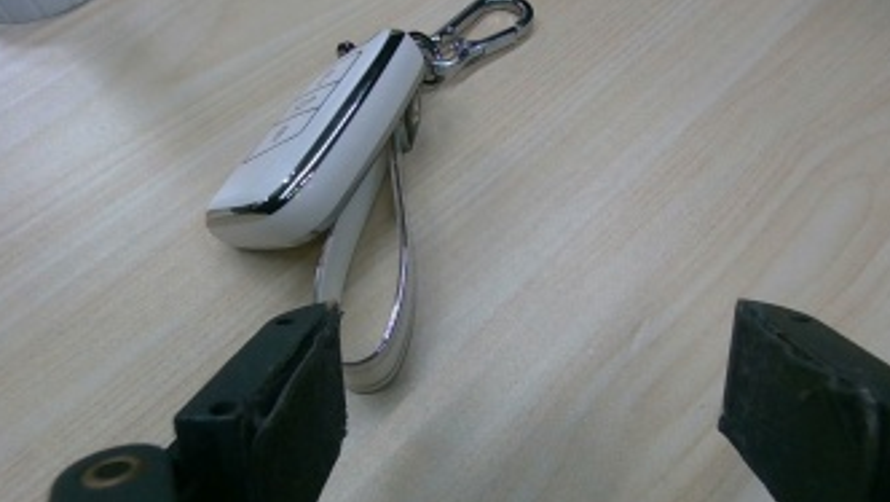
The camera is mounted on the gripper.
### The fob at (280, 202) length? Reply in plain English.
The overall length of the fob at (280, 202) works out to 6.9 centimeters.

